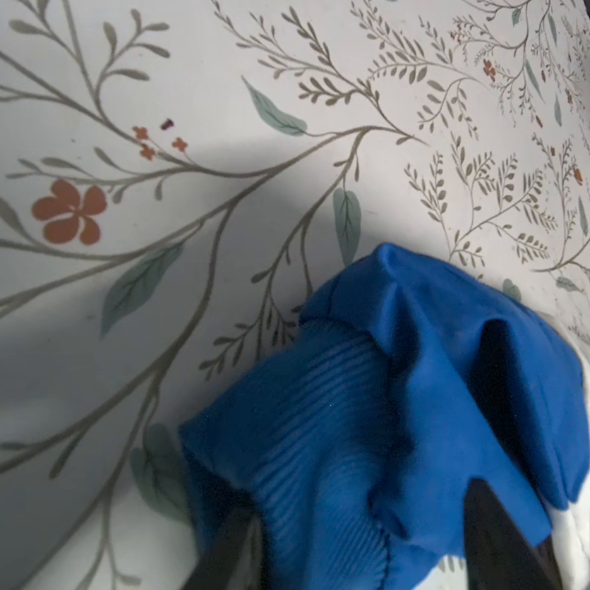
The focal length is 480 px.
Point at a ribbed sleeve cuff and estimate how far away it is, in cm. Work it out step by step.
Location: (324, 456)
Edge pixels: (189, 502), (378, 481)
Size in the image = √((378 − 189)² + (502 − 481)²) = 190 px
Actual size ≈ 4.4 cm
Depth = focal length × actual size / size in the image = 480 × 4.4 / 190 = 11.1 cm
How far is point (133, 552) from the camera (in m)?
0.105
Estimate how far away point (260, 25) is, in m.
0.170
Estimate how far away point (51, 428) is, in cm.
10.0
